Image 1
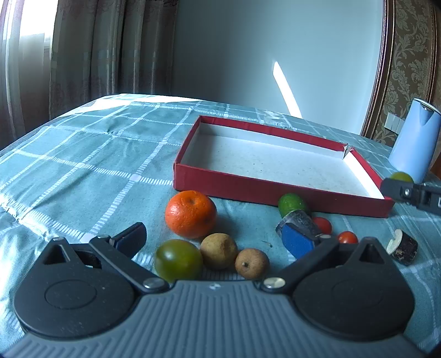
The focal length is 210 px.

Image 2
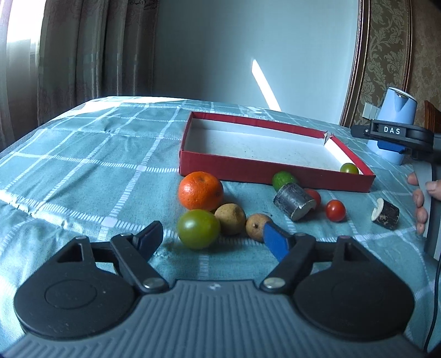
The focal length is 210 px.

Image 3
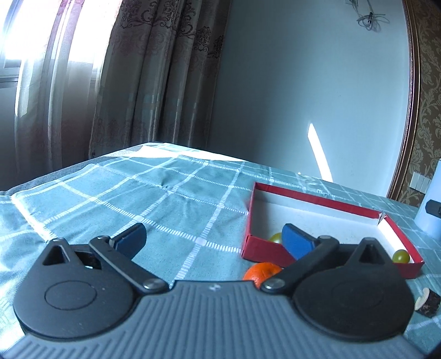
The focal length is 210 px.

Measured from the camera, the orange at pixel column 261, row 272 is 16.9 cm away.
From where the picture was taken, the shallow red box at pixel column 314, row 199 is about 37.6 cm away.
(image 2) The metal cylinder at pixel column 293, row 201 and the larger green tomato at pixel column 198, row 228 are 10.5 cm apart.
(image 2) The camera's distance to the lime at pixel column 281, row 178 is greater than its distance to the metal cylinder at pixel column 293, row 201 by 3.8 cm.
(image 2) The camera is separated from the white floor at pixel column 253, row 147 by 35.7 cm.
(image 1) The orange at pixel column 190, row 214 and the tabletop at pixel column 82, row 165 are 18.8 cm apart.
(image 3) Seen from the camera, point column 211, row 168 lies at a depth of 53.4 cm.
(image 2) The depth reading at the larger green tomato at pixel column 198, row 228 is 15.2 cm.
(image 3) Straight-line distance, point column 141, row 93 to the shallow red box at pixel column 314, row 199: 80.2 cm.
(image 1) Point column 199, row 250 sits 15.1 cm from the camera.
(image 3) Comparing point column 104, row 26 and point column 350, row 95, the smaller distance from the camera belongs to point column 104, row 26.
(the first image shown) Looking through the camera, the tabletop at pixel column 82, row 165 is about 24.3 cm away.
